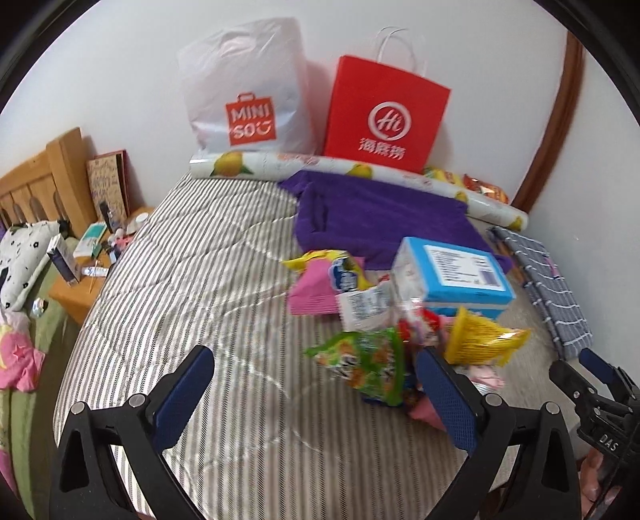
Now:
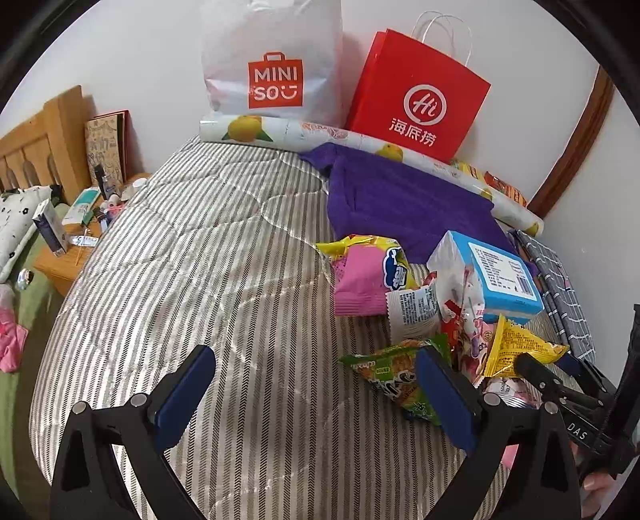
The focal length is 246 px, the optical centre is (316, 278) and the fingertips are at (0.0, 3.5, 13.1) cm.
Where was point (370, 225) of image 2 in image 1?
[332, 240]
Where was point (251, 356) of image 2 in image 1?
[234, 351]
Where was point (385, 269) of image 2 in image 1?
[333, 276]
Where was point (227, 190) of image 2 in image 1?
[216, 221]
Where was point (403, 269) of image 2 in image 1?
[352, 274]
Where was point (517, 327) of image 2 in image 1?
[475, 316]
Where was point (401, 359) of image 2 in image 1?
[343, 345]
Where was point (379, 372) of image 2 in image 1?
[330, 358]
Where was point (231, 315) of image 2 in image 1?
[219, 322]
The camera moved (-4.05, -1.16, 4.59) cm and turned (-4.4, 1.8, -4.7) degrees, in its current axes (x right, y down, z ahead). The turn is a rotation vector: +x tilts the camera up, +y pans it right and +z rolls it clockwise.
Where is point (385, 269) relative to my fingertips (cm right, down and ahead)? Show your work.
In image 1: (333, 276)
Lens distortion: small
With the camera's turn undone = (333, 276) rotated by (4.4, -1.8, 4.7) degrees = (326, 258)
Parallax in x = 326 - 385 = -59 px
Pixels from centre = 326 - 316 = 10 px
Depth = (focal length * move right - pixels from centre * move ahead) / parallax = (246 * (-4.05) - 10 * 4.59) / (-59) = (-996.3 - 45.9) / (-59) = -1042.2 / (-59) = 17.7 cm
Right of the camera: about 5.1 cm
Down from the camera: about -0.6 cm
Offset = (right, down, depth) - fingertips = (5.1, -0.6, 17.7) - (0.0, 3.5, 13.1) = (5.1, -4.1, 4.6) cm
Is that point where the fingertips would close? no
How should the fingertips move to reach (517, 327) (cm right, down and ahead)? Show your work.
In image 1: (475, 316)
Lens distortion: too large to triangulate
Estimated depth: about 17.5 cm
Right of the camera: about 19.5 cm
Down from the camera: about 4.8 cm
Offset = (right, down, depth) - fingertips = (19.5, 4.8, 17.5) - (0.0, 3.5, 13.1) = (19.5, 1.3, 4.4) cm
Is that point where the fingertips would close? no
